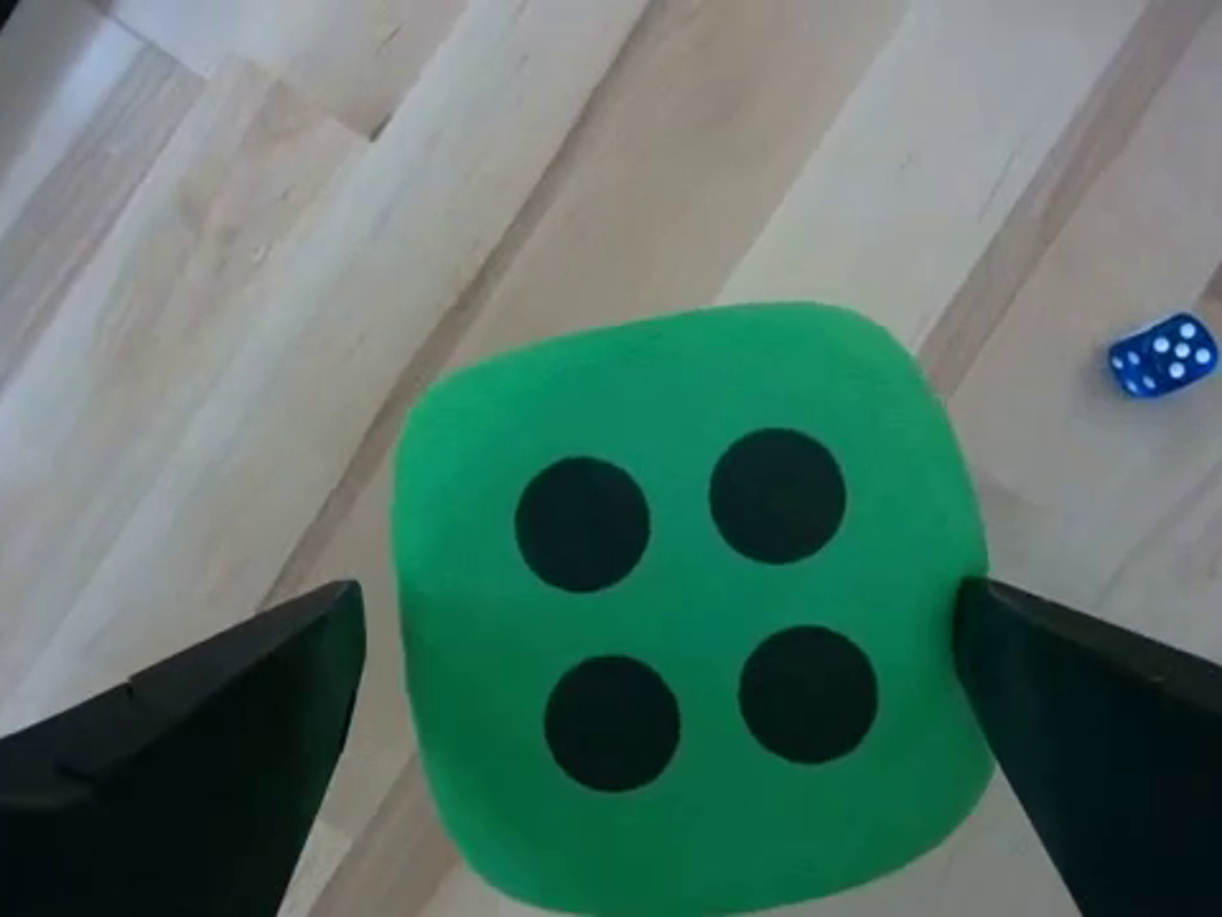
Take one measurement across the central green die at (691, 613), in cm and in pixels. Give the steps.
Actual span ≈ 6.9 cm
Opposite edges: (406, 642), (956, 587)
Apparent span = sqrt((956 - 406)^2 + (642 - 587)^2) = 553 px
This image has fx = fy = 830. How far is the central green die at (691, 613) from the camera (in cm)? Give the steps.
Depth = focal length * actual span / apparent span = 830 * 6.9 / 553 = 10.4 cm
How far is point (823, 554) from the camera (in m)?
0.101
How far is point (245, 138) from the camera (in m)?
0.190
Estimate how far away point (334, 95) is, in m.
0.188
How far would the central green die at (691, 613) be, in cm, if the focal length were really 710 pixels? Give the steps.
Depth = focal length * actual span / apparent span = 710 * 6.9 / 553 = 8.9 cm
